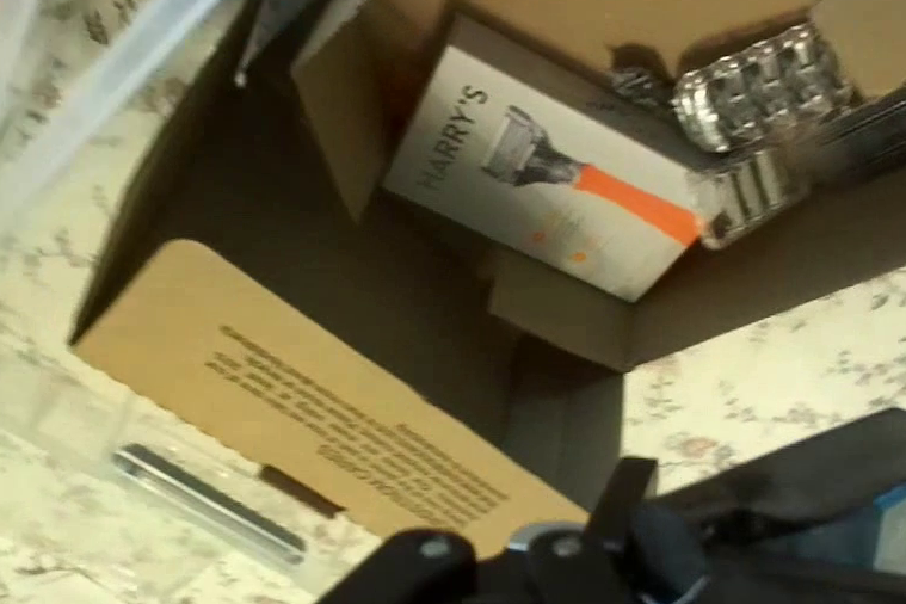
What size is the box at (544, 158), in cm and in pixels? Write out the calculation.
Real size ~ 18.7 cm
Edges: (420, 100), (698, 232)
Size in the image = sqrt((698 - 420)**2 + (232 - 100)**2) = 308 px
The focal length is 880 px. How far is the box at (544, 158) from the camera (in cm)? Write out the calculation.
Distance = focal length * real size / size in the image = 880 * 18.7 / 308 = 53.4 cm
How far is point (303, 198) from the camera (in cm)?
55.0
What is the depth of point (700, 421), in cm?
72.7
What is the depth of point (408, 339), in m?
0.57
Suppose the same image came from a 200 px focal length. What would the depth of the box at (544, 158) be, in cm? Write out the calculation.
Distance = focal length * real size / size in the image = 200 * 18.7 / 308 = 12.1 cm
